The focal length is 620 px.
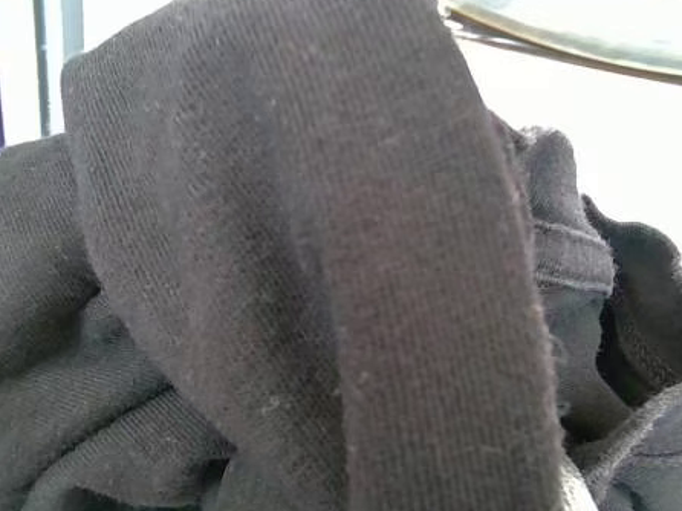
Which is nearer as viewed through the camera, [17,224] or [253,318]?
[253,318]

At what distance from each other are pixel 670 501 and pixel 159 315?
8.6 cm

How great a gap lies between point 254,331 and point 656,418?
0.063 metres

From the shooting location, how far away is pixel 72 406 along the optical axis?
7.5 centimetres

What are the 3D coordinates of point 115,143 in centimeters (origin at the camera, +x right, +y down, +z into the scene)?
(-2.4, -1.2, 6.6)

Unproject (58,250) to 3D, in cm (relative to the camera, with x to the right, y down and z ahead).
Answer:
(-3.5, -0.1, 7.6)

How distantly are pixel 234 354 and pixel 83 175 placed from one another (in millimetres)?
28

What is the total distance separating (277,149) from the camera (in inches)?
2.23

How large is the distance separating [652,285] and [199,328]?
0.267 ft

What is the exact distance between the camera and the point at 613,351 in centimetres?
10.8

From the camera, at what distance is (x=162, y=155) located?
0.204 feet

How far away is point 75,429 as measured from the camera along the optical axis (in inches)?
2.94

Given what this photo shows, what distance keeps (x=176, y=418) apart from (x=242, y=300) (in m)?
0.024

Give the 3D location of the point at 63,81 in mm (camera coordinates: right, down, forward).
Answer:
(-33, -20, 73)

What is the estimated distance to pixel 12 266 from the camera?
0.250 ft

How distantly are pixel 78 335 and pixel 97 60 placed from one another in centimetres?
3.4

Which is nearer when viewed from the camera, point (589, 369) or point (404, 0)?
point (404, 0)

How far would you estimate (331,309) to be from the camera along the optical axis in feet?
0.183

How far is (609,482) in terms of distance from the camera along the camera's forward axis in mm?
81

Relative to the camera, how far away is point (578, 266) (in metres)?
0.087

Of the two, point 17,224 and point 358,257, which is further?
point 17,224
